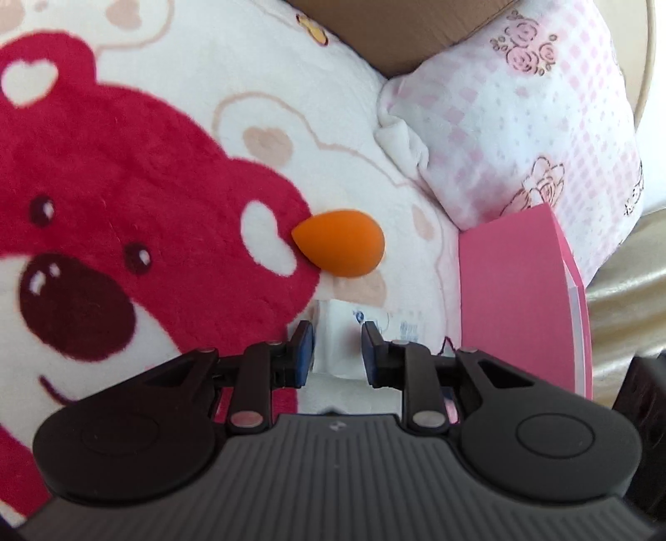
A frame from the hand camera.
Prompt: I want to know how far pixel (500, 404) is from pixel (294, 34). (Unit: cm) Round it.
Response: Approx. 28 centimetres

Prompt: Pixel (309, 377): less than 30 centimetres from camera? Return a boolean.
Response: True

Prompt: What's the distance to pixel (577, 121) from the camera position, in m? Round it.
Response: Approx. 0.27 metres

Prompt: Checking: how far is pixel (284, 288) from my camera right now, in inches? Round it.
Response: Approx. 6 inches

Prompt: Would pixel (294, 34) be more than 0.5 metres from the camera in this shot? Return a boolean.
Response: False

